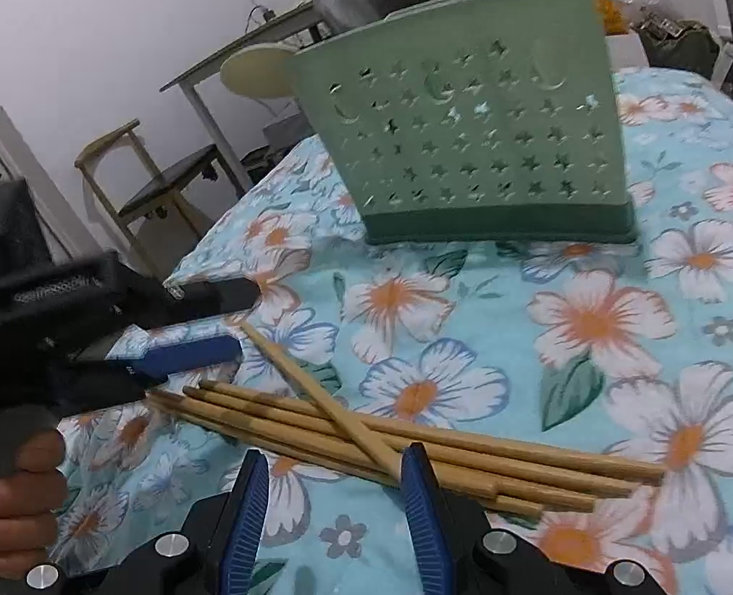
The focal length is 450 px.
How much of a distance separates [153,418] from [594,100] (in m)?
0.303

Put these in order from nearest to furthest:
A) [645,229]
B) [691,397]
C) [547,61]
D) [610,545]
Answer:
[610,545] → [691,397] → [547,61] → [645,229]

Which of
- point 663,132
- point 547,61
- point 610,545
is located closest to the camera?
point 610,545

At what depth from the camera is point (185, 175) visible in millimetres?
1479

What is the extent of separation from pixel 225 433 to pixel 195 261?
25.3cm

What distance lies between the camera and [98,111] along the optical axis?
60.68 inches

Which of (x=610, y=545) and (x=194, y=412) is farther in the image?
(x=194, y=412)

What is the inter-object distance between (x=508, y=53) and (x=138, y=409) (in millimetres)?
300

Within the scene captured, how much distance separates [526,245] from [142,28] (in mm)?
2257

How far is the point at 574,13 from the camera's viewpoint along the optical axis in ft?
0.505

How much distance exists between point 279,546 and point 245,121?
88.76 inches

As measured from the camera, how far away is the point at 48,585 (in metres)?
0.052

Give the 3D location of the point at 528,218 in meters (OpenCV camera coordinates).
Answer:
(0.094, -0.047, 0.244)

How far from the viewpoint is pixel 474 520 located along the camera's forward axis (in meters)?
0.084

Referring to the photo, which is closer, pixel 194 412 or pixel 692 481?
pixel 692 481

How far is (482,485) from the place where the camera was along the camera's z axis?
135 mm

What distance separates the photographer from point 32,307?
0.124 metres

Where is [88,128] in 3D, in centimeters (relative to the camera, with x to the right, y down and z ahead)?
(-113.0, -75.0, 150.6)

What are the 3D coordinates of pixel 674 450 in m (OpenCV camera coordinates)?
(0.109, 0.048, 0.121)

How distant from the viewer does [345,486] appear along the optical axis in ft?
0.533

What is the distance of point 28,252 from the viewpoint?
178mm

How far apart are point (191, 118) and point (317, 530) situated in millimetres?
2207

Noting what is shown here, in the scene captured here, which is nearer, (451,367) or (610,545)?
(610,545)
